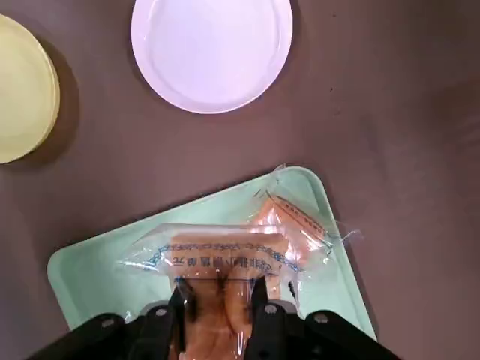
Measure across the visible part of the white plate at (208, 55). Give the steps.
Actual size ≈ 17.7 cm
Edge pixels: (135, 56), (286, 56)
Size in pixels = 286 − 135 = 151 px
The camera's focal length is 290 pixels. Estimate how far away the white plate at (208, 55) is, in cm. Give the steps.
Depth = focal length × actual size / size in pixels = 290 × 17.7 / 151 = 34.0 cm
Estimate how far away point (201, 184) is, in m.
0.36
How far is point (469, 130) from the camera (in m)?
0.32
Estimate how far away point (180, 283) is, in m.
0.14
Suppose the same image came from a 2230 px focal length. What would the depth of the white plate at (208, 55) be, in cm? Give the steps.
Depth = focal length × actual size / size in pixels = 2230 × 17.7 / 151 = 261.4 cm
